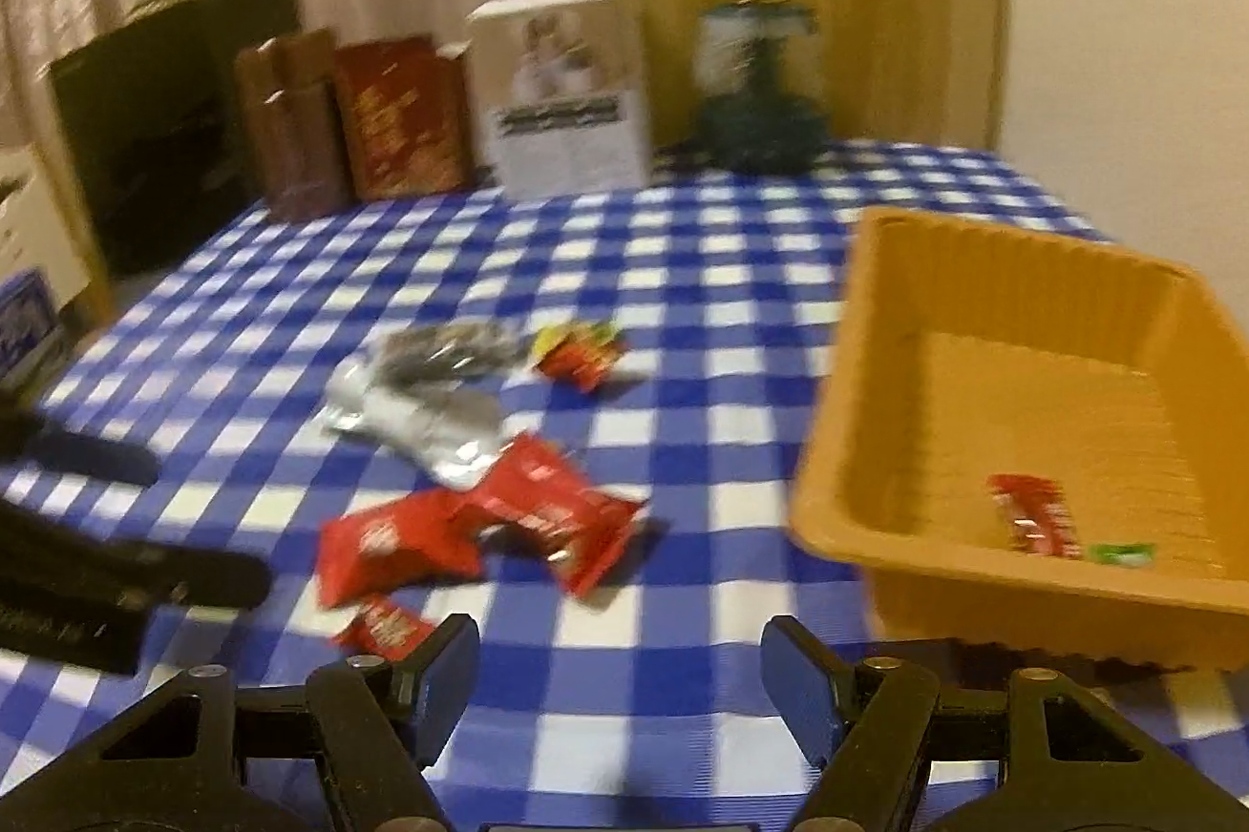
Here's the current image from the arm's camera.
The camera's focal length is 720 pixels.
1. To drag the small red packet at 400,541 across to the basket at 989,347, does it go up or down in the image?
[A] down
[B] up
[B] up
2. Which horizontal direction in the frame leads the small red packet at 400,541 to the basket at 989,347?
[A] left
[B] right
[B] right
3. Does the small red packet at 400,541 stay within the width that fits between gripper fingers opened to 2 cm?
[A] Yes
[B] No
[B] No
